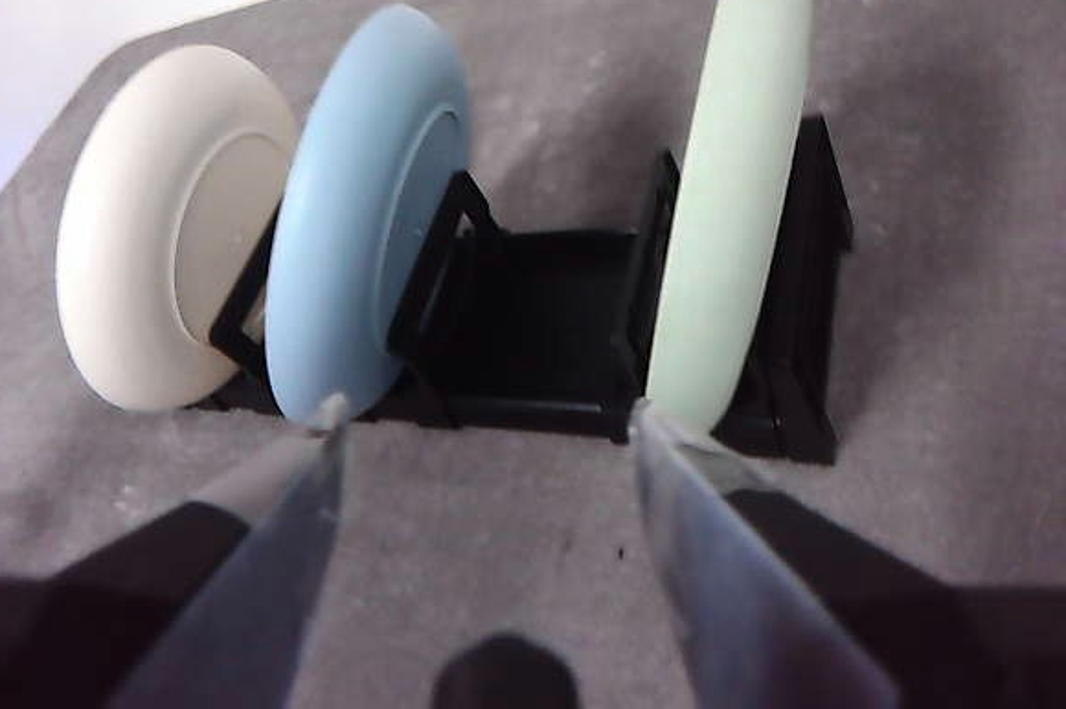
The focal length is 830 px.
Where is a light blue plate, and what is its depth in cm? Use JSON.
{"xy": [386, 138], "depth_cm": 31.3}
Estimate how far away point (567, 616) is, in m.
0.34
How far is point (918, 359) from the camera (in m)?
0.34
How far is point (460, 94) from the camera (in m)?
0.40
